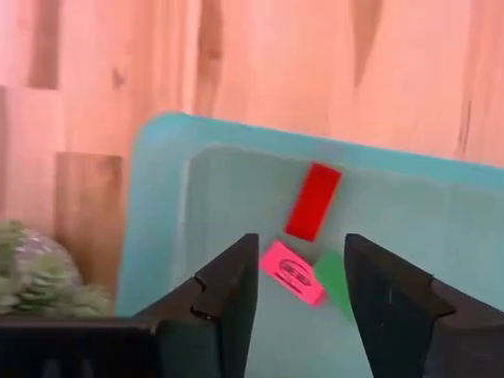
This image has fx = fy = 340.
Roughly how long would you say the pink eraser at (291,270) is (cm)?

Roughly 5 cm

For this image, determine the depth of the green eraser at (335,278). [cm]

Roughly 22 cm

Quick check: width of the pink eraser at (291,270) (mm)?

Roughly 23 mm

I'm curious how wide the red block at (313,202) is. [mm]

Roughly 21 mm

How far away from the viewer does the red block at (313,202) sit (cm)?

Roughly 22 cm

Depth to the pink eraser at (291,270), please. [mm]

Roughly 226 mm

